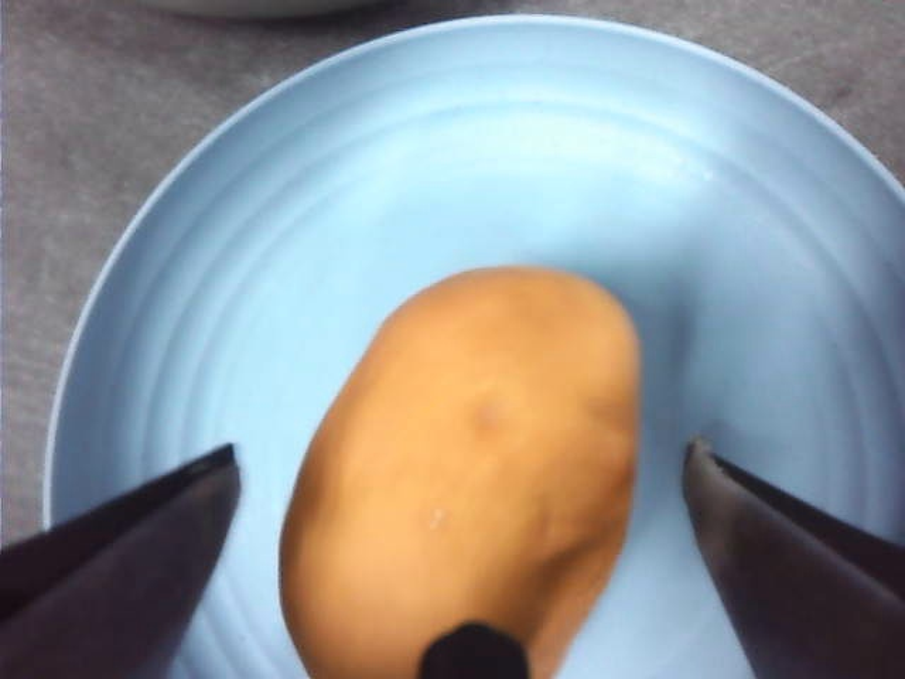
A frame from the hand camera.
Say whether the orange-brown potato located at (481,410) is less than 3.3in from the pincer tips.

Yes.

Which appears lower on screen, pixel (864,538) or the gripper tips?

Pixel (864,538) is lower in the camera image.

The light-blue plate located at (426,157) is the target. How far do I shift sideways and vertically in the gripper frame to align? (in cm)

You'd move 0.9cm to the left and 5.6cm up.

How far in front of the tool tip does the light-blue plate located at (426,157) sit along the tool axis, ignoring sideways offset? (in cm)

5.4cm ahead.

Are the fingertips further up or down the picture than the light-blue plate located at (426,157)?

The fingertips are further down in the picture.

